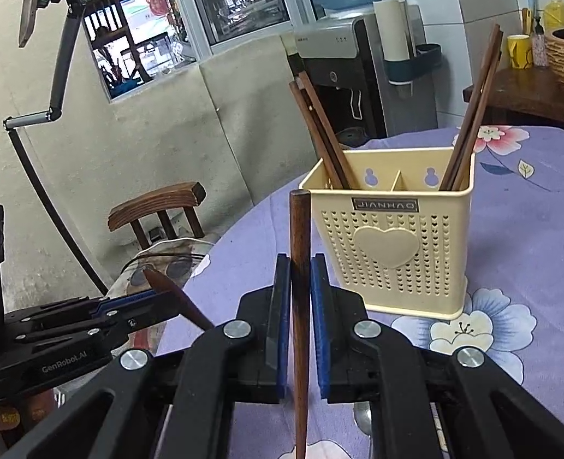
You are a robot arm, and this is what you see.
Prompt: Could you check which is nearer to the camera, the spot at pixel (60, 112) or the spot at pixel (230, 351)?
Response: spot at pixel (230, 351)

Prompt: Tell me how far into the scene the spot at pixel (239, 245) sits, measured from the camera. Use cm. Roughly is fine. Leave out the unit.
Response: 52

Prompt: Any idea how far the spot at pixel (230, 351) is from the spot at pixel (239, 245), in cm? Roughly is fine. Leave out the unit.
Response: 45

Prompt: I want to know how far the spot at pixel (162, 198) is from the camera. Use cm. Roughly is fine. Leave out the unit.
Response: 75

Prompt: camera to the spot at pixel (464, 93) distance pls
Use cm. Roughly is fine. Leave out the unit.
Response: 78

